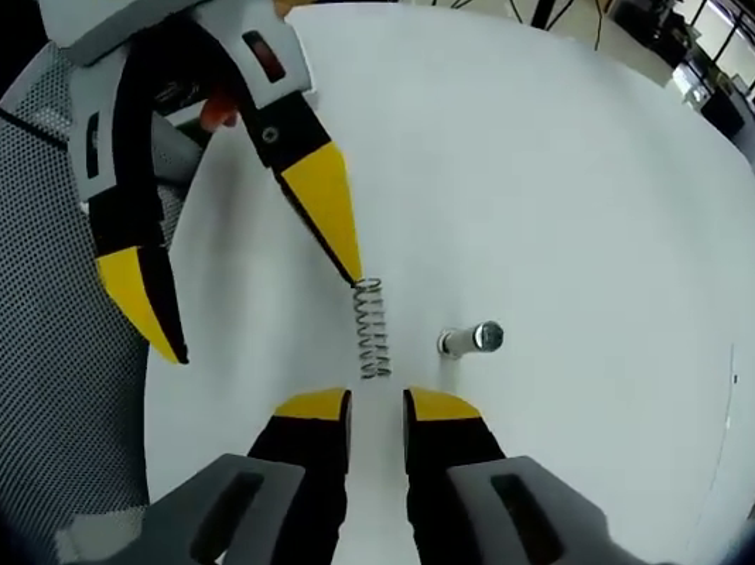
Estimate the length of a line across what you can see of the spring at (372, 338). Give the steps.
True size ~ 5.4 cm
Edges: (366, 278), (376, 377)
Size in the image = sqrt((376 - 366)**2 + (377 - 278)**2) = 100 px
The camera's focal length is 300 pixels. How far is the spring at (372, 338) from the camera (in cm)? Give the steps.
Depth = focal length * true size / size in the image = 300 * 5.4 / 100 = 16.2 cm
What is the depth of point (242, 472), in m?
0.053
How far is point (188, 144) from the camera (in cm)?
19.8
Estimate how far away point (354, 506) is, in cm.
12.2
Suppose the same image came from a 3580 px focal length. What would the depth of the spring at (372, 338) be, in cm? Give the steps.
Depth = focal length * true size / size in the image = 3580 * 5.4 / 100 = 193.3 cm
